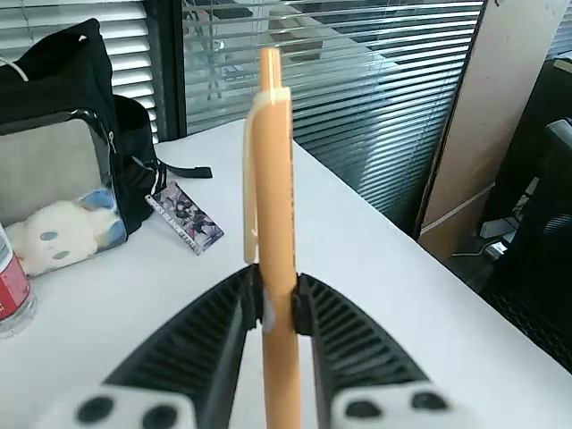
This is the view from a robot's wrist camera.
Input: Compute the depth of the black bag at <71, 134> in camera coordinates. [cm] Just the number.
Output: 39
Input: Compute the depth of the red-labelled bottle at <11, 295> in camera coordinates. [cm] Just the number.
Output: 38
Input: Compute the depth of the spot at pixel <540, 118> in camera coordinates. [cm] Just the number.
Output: 123
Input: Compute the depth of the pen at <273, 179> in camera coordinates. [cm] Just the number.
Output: 12
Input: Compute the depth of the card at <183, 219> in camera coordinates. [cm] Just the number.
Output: 52
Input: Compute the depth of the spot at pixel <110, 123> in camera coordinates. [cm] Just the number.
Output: 42
